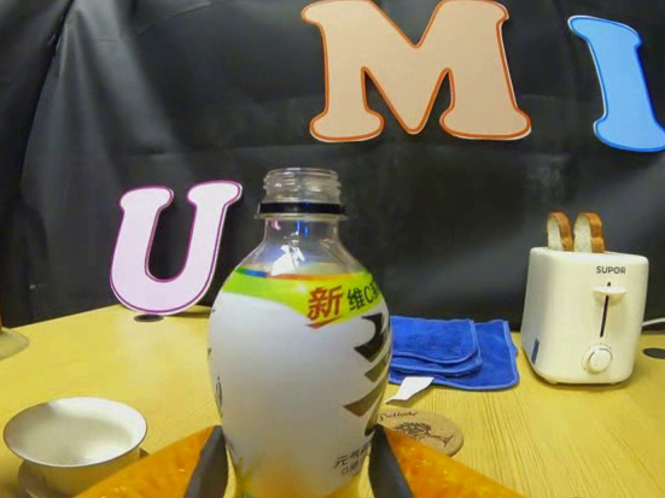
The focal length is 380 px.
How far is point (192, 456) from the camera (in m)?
0.115
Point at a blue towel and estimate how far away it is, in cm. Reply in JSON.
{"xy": [496, 378], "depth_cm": 41.4}
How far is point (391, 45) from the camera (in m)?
0.568
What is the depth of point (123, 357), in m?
0.488
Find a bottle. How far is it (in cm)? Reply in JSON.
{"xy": [297, 314], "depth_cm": 10.9}
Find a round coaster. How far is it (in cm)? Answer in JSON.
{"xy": [426, 426], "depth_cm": 32.1}
